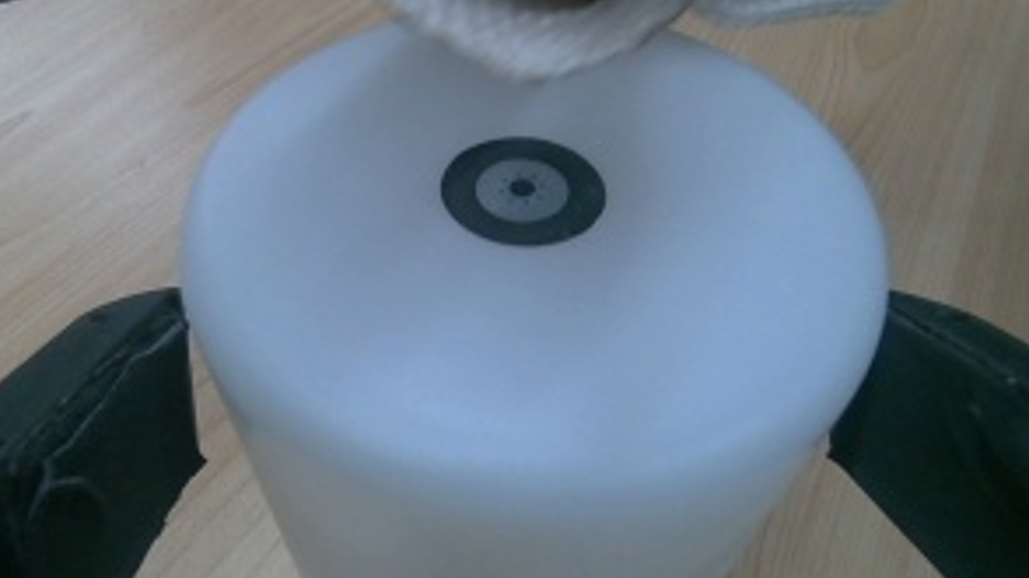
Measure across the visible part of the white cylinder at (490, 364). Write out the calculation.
Actual span ≈ 5.8 cm
Edge pixels: (211, 364), (866, 364)
Apparent span = 866 − 211 = 655 px
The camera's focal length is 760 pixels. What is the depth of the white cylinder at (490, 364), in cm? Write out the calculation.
Depth = focal length × actual span / apparent span = 760 × 5.8 / 655 = 6.7 cm
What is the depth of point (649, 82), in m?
0.088
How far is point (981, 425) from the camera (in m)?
0.067
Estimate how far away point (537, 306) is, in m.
0.068
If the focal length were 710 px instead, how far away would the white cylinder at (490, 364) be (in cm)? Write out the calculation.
Depth = focal length × actual span / apparent span = 710 × 5.8 / 655 = 6.3 cm
